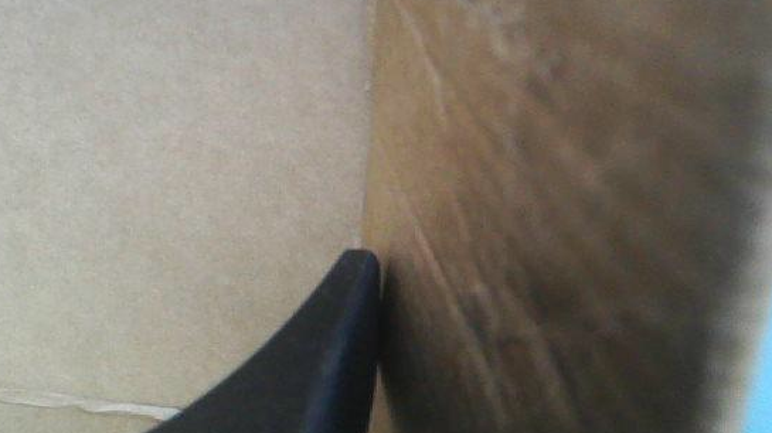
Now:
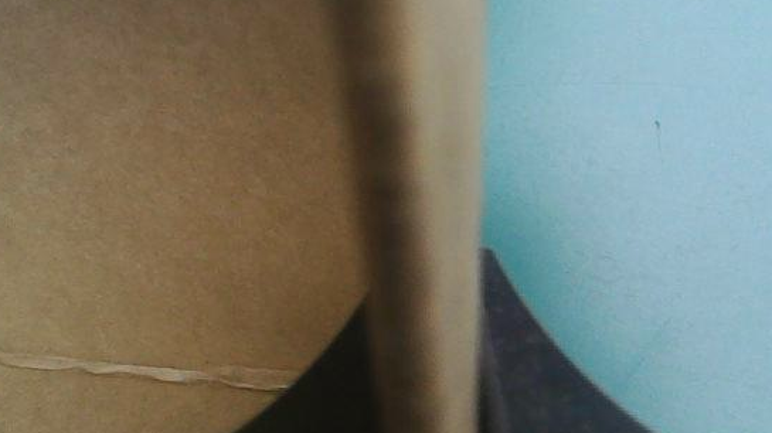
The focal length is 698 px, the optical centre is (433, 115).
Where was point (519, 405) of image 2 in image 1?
on the gripper
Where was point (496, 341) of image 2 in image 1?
on the gripper
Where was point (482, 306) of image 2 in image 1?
on the gripper
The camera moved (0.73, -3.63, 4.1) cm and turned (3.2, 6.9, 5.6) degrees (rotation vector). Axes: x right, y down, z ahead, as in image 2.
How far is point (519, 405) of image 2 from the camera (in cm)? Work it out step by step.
Match in image 1: it moves with the camera, so can't triangulate
Estimated depth ≈ 7.4 cm
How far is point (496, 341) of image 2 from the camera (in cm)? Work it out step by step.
Match in image 1: it moves with the camera, so can't triangulate
Estimated depth ≈ 8.8 cm
